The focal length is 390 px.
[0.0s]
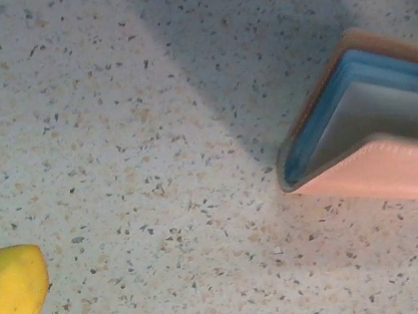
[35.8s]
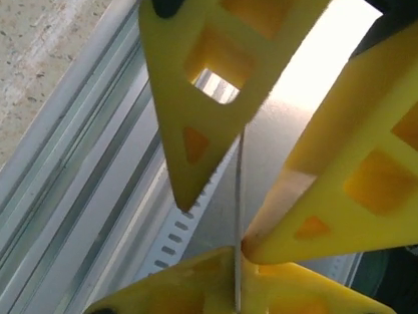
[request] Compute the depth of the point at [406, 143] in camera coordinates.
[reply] 0.064 m
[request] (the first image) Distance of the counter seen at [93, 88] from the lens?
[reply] 0.174 m
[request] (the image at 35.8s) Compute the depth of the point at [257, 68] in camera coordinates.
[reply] 0.062 m
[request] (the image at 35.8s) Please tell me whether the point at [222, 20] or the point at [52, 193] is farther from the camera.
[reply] the point at [52, 193]
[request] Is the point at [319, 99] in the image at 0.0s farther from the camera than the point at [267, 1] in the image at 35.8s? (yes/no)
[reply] yes
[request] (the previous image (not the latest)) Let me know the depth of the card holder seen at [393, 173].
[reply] 0.154 m
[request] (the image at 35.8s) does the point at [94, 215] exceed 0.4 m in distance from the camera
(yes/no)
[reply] no
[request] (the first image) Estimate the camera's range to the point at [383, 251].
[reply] 0.203 m
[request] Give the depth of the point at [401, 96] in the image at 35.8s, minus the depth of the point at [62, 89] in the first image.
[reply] -0.112 m
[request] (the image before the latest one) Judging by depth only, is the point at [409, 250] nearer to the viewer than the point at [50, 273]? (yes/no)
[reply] no
